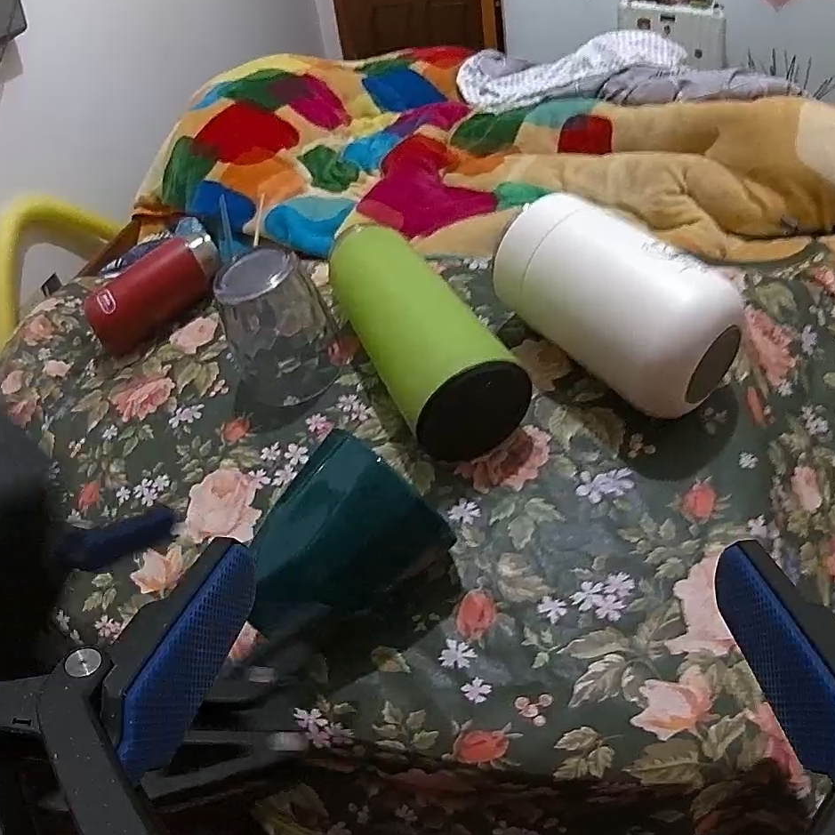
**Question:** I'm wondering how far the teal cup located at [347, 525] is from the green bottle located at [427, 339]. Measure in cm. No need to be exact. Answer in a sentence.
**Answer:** The 3D distance between the green bottle located at [427, 339] and the teal cup located at [347, 525] comes to 11 centimeters.

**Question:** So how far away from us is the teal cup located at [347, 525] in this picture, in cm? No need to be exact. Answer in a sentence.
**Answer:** The camera is separated from the teal cup located at [347, 525] by 20 centimeters.

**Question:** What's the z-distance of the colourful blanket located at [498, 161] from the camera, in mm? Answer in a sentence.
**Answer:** Looking through the camera, the colourful blanket located at [498, 161] is about 713 millimeters away.

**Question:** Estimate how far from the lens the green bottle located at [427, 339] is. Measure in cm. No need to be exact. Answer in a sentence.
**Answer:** Looking through the camera, the green bottle located at [427, 339] is about 27 centimeters away.

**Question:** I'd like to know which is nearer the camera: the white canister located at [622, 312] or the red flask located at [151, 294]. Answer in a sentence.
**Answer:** When the white canister located at [622, 312] and the red flask located at [151, 294] are compared by distance to the camera, the closer is the white canister.

